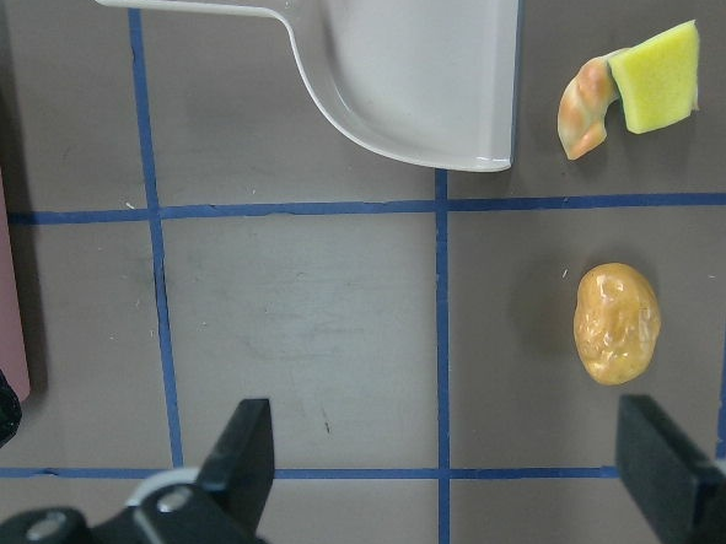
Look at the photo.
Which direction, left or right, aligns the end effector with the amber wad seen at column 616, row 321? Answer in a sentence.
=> The amber wad seen at column 616, row 321 is positioned to the gripper's right.
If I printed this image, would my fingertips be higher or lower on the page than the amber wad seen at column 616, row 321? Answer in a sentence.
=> In the image, the fingertips appear lower than the amber wad seen at column 616, row 321.
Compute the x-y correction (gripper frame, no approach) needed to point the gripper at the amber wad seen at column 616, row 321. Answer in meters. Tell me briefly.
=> You'd move 0.144 meters to the right and 0.063 meters down.
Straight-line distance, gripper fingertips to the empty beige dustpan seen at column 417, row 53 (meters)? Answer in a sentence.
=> The empty beige dustpan seen at column 417, row 53 lies roughly 0.351 meters from the fingertips.
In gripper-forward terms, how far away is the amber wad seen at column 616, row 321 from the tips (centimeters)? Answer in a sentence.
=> Along where the gripper points, the separation between its tips and the amber wad seen at column 616, row 321 is 27.2 centimeters.
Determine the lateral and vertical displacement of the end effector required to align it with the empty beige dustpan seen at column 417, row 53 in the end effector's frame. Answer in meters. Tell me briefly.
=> Go 0.008 meters to the left and 0.137 meters up.
